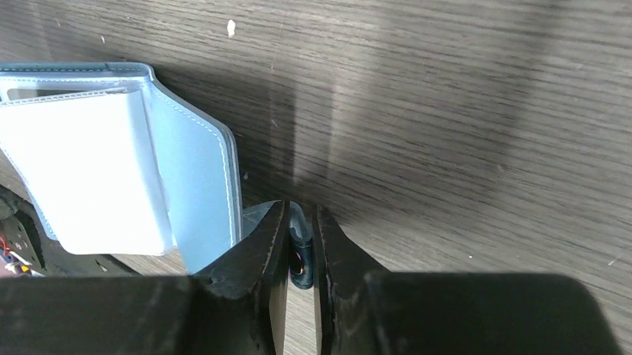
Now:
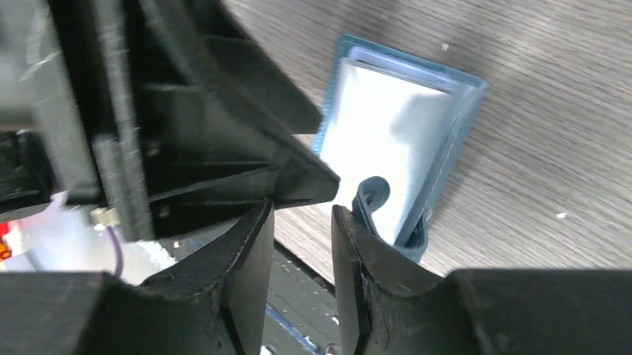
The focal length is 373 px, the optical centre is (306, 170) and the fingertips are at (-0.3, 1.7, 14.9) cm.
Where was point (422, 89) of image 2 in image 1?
[98, 100]
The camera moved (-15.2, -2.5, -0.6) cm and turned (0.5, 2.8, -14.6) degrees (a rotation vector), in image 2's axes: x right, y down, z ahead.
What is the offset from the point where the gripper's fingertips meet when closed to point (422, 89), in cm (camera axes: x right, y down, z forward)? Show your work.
Same point in image 1: (98, 100)
Lens distortion: small
With the camera's turn undone = (98, 100) rotated by (-0.5, -2.8, 14.6) degrees = (99, 48)
Parallax in x = 99 − 422 = -323 px
Pixels from centre = 99 − 306 = -207 px
Depth = (focal length × move right − pixels from centre × move ahead) / parallax = (373 × (-15.2) − (-207) × (-0.6)) / (-323) = (-5669.6 − 124.2) / (-323) = -5793.8 / (-323) = 17.9 cm
Right of the camera = (x − centre x) × depth / focal length = (422 − 306) × 17.9 / 373 = 5.6 cm
Down from the camera = (y − centre y) × depth / focal length = (89 − 170) × 17.9 / 373 = -3.9 cm
From the fingertips = (right, down, depth) − fingertips = (5.6, -3.9, 17.9) − (-0.3, 1.7, 14.9) = (5.9, -5.6, 3.0) cm
Between the fingers? no
